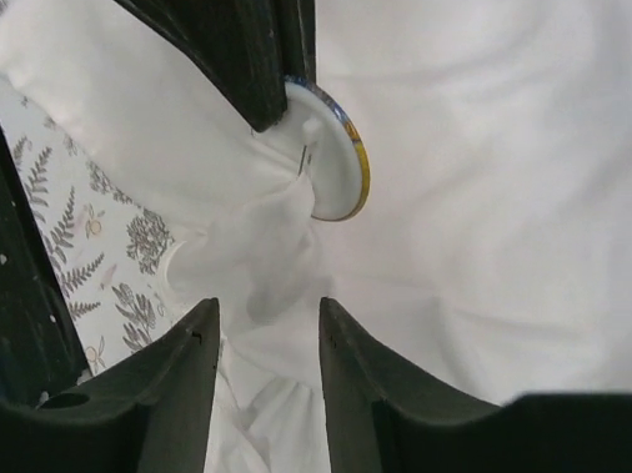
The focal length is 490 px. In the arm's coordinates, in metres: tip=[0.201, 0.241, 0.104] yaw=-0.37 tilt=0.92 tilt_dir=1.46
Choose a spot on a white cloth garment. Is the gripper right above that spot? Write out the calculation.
White cloth garment: at (492, 71)
Going straight down, the gripper lands at: (329, 287)
Error right in the picture: about 0.071 m
Error up in the picture: about 0.094 m
Picture right, in the arm's axes = (cos(yaw), sin(yaw)) = (cos(-0.37), sin(-0.37)) = (0.932, -0.362)
Picture up, in the arm's axes = (-sin(yaw), cos(yaw)) = (0.362, 0.932)
Move = error right * picture right + error up * picture up = 0.071 * (0.932, -0.362) + 0.094 * (0.362, 0.932) = (0.100, 0.062) m
Target = tip + move = (0.201, 0.241) + (0.100, 0.062) = (0.301, 0.303) m
Distance to move = sqrt(0.100^2 + 0.062^2) = 0.118 m
Lined up (within 0.02 m)? 0.118 >= 0.02, so no
